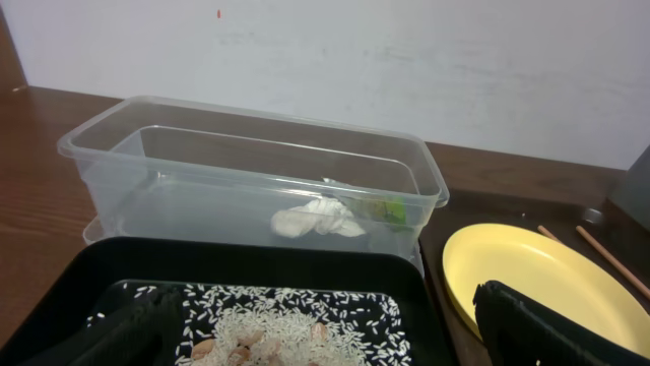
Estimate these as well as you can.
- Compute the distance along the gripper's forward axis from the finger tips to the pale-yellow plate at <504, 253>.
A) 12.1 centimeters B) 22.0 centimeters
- B
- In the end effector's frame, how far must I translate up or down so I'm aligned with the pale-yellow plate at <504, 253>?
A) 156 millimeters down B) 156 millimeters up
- A
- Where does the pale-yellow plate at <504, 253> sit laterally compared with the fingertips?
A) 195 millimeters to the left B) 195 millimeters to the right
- B
